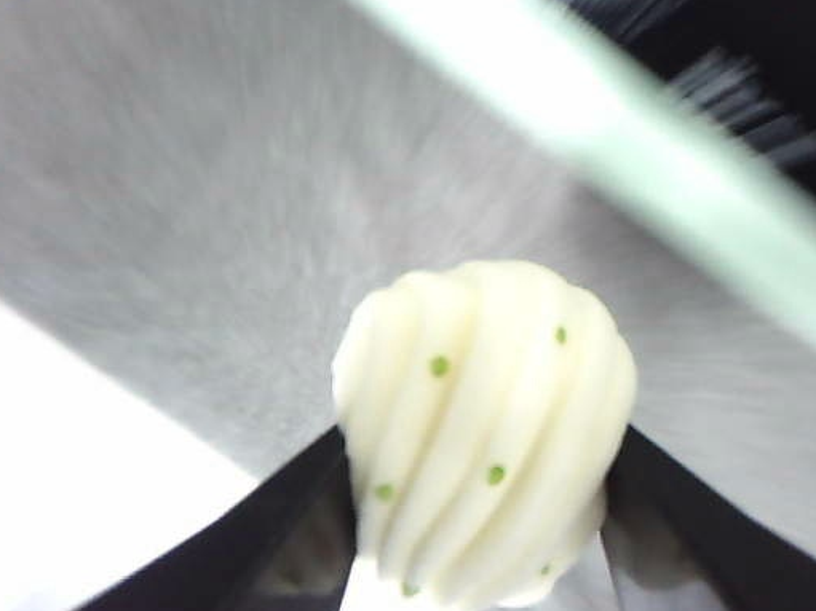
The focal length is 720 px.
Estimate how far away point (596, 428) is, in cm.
10.0
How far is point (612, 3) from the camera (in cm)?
12.9
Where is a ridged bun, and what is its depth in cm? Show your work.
Pixel: (484, 359)
Opposite edges: (465, 264), (520, 606)
Size in pixels = sqrt((520 - 465)^2 + (606 - 264)^2) = 346 px
Actual size ≈ 5.0 cm
Distance from the camera = focal length * actual size / size in pixels = 720 * 5.0 / 346 = 10.4 cm
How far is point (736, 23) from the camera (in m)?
0.13
